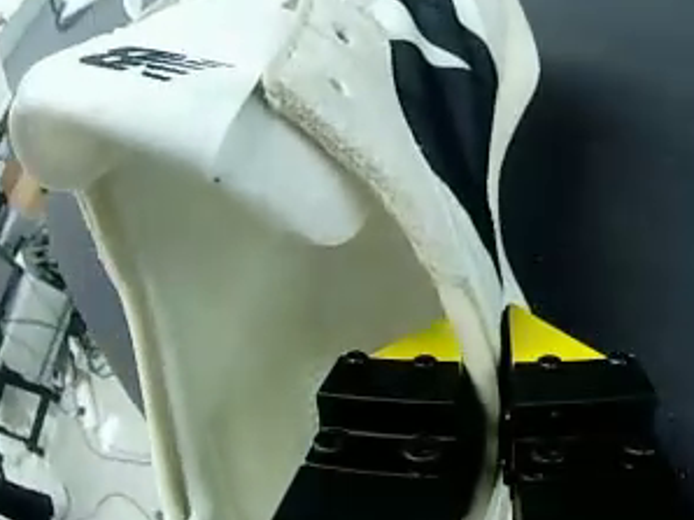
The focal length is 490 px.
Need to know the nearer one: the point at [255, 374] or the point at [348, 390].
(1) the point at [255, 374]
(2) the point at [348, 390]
2
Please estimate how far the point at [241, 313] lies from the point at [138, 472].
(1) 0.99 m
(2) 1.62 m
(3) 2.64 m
2
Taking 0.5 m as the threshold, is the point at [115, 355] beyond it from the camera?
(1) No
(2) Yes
1
